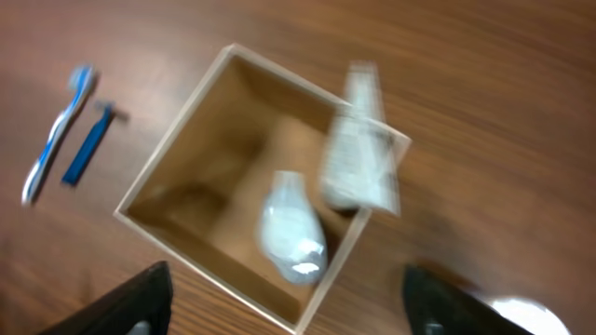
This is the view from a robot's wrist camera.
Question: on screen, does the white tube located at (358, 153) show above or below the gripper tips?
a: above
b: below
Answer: a: above

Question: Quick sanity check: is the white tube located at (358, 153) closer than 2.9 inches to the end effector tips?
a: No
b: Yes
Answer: a: No

